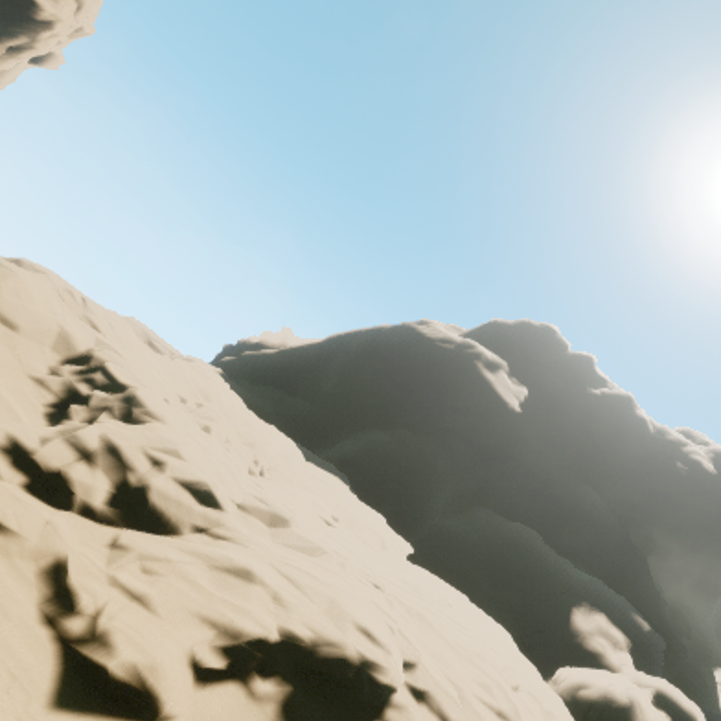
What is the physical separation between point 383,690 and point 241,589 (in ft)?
10.0

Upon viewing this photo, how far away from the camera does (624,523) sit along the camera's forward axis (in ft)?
154

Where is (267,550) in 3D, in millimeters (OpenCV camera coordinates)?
(-1869, 4021, 13063)

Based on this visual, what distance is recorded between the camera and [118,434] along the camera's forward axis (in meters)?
13.0

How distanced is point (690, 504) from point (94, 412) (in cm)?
4989

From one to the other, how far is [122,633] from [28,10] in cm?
6103

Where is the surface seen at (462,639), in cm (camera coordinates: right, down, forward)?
(264, 692, 1482)

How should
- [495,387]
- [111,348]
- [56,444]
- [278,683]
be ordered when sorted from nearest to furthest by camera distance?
[278,683], [56,444], [111,348], [495,387]

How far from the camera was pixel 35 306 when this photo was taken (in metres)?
16.2

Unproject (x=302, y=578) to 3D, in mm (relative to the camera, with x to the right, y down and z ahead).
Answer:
(-1067, 4357, 12288)

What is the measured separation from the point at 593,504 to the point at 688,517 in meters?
9.60

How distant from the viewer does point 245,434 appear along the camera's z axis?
20507 millimetres

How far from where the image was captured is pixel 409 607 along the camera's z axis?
48.1 ft

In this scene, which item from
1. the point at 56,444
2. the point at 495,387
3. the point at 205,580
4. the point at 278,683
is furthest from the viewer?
the point at 495,387

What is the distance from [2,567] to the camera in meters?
9.06

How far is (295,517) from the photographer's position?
1555cm

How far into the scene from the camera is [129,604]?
30.9 ft

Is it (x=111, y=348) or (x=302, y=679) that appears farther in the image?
(x=111, y=348)

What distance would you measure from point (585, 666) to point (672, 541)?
77.0 feet

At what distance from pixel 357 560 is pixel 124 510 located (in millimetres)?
6548

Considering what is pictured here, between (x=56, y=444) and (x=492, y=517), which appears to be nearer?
(x=56, y=444)

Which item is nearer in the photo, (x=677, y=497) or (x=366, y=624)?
(x=366, y=624)

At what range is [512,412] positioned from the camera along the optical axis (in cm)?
4680
